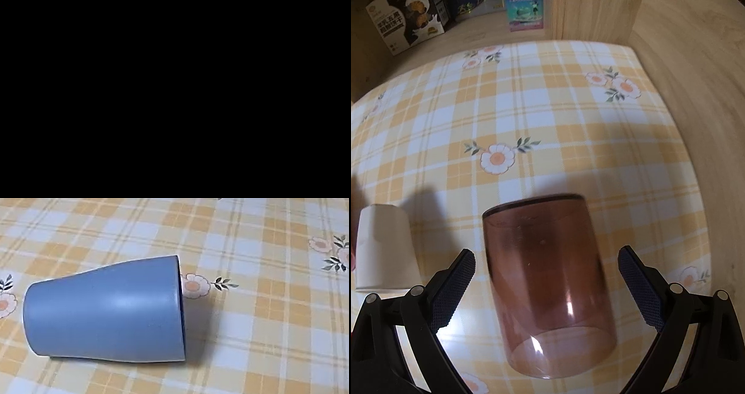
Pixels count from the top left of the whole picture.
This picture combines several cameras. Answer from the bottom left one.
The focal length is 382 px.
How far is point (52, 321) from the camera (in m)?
0.24
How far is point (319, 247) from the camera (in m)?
0.38
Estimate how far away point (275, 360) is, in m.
0.28
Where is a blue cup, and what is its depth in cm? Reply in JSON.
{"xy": [108, 308], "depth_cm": 23.2}
